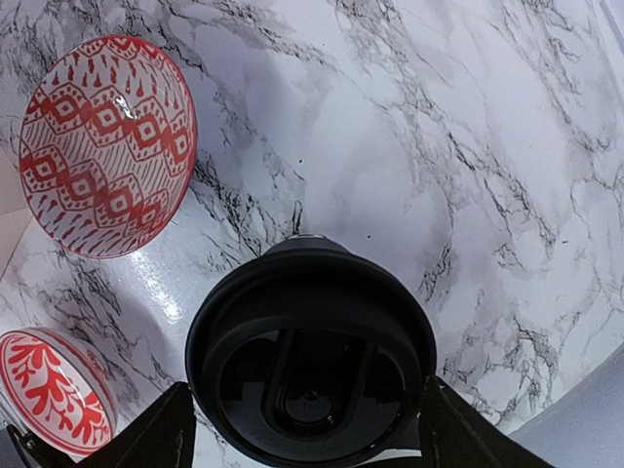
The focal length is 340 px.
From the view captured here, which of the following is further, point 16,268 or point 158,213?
point 16,268

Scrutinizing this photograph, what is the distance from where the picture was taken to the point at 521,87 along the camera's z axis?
0.19 metres

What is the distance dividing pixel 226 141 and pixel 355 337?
15.3cm

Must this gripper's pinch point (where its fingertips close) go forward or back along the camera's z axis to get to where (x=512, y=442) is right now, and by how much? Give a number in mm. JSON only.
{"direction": "back", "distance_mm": 38}

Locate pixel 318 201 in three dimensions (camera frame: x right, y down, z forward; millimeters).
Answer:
(9, -19, 207)

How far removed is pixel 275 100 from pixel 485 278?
188mm

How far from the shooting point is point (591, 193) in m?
0.20

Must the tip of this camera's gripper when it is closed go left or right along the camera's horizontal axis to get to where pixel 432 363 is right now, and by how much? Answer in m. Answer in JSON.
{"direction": "right", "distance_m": 0.037}

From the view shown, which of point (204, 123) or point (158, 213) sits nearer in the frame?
point (158, 213)

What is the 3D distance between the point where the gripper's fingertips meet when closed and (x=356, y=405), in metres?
0.02

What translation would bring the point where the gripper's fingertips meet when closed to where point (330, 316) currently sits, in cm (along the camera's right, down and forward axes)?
(0.5, -3.0, -1.0)

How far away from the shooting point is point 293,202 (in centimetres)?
20.7

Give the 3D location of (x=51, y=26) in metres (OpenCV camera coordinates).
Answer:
(-0.199, -0.161, 0.178)

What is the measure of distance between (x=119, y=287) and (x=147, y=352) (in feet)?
0.18

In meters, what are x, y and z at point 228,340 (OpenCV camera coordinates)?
(-0.020, 0.029, 0.084)

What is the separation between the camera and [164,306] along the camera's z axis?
8.65 inches

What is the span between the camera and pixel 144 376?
232 millimetres

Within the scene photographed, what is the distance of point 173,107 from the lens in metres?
0.18

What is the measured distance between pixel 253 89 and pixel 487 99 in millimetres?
156

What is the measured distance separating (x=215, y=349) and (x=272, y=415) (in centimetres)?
2.6

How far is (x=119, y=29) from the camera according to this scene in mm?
182

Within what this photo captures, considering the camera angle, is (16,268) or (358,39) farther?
(16,268)

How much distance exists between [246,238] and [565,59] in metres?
0.28

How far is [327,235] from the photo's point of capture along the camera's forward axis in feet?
0.69

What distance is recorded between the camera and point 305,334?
88 mm
